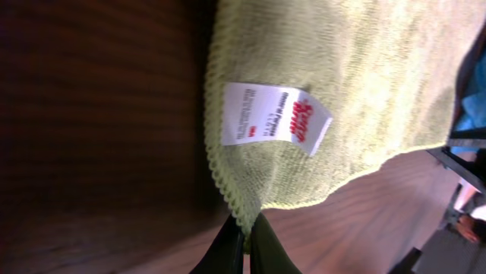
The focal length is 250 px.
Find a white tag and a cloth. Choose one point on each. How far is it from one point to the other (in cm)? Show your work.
White tag: pixel (272, 113), depth ≈ 9.4 cm
Cloth: pixel (368, 52), depth ≈ 12.6 cm
Offset in the image plane ≈ 6.3 cm
Depth offset = 12.6 − 9.4 = 3.2 cm
Distance = √(offset in the image plane² + depth offset²) = √(6.3² + 3.2²) = 7.1 cm
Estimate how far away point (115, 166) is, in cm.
6.4
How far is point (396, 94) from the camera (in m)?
0.17
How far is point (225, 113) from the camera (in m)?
0.08
